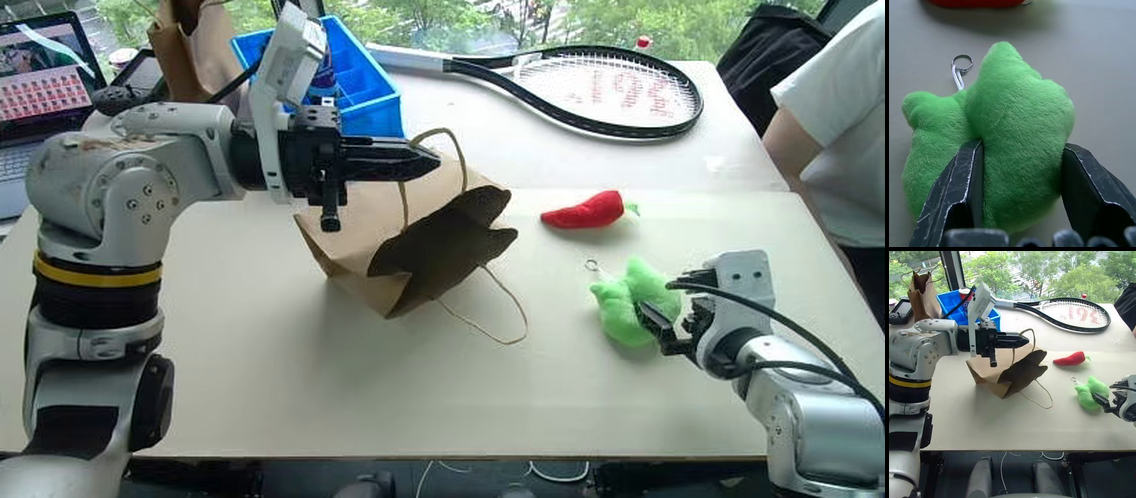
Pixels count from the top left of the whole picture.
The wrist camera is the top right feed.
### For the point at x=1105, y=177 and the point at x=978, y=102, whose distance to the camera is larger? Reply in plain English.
The more distant is the point at x=978, y=102.

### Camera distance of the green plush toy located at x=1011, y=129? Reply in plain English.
Somewhere near 8.6 centimetres.

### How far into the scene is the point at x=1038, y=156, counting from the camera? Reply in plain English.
8.2 centimetres from the camera.

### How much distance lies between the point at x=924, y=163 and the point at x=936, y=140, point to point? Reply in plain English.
Somewhere around 1.2 centimetres.

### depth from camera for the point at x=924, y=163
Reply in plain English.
It's 9.2 centimetres away.

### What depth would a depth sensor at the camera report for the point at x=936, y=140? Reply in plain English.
Roughly 9.8 centimetres.

